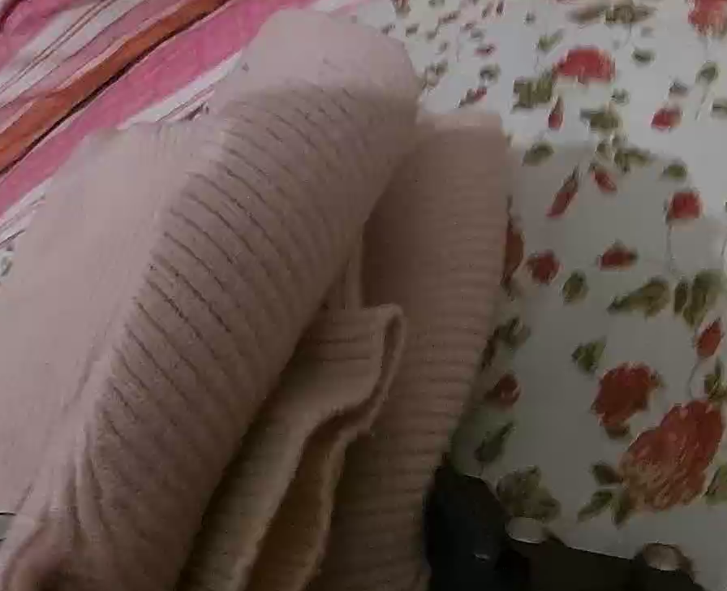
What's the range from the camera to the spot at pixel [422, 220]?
105 millimetres

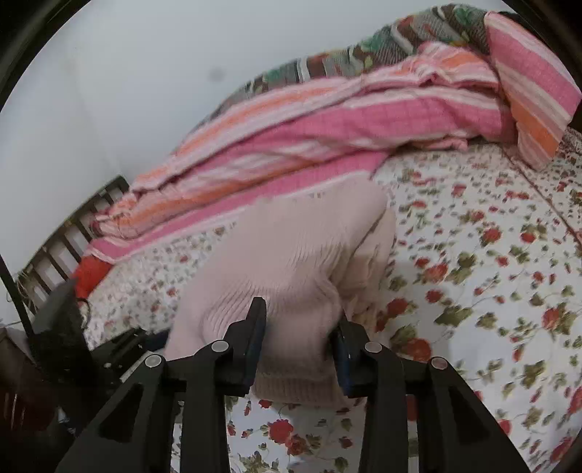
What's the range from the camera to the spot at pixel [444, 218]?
206 millimetres

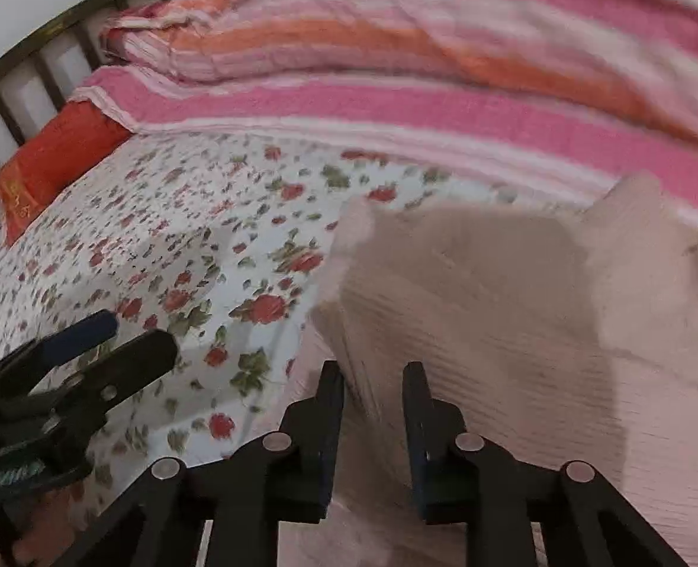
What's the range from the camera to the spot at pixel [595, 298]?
154 millimetres

